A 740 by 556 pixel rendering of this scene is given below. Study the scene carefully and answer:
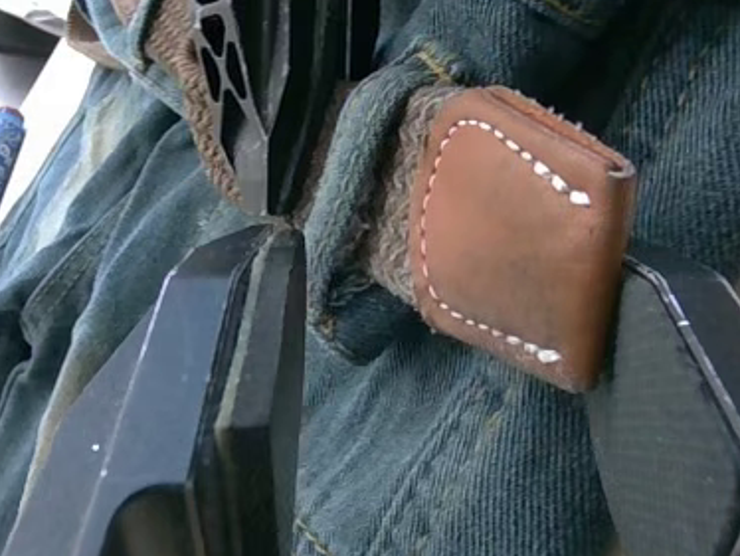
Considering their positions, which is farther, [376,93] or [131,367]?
[376,93]

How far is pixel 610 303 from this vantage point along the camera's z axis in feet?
0.30

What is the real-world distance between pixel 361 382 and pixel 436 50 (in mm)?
68

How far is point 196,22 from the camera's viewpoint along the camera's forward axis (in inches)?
6.22

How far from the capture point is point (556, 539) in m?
0.10

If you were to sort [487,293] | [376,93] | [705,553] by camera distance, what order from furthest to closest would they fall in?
[376,93] > [487,293] > [705,553]

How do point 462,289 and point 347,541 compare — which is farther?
point 347,541

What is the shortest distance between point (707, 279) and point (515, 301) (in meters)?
0.03

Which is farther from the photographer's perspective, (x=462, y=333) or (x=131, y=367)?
(x=462, y=333)

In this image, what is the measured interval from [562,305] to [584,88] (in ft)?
0.20

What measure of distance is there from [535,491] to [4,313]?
30.2cm

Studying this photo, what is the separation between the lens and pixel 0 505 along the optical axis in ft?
1.06

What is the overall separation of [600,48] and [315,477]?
99 mm

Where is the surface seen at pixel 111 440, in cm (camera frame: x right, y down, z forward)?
(-2.1, 1.3, 6.3)

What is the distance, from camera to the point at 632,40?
0.446 ft

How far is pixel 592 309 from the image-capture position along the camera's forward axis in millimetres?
93

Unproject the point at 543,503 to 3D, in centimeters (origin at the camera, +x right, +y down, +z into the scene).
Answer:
(2.3, 3.0, 10.5)

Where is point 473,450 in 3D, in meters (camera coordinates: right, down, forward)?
(0.015, 0.026, 0.118)

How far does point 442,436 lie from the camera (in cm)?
12.8

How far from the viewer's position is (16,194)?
67.5 centimetres

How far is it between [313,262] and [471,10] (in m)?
0.05

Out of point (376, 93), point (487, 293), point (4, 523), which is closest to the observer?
point (487, 293)

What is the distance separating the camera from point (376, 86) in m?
0.14
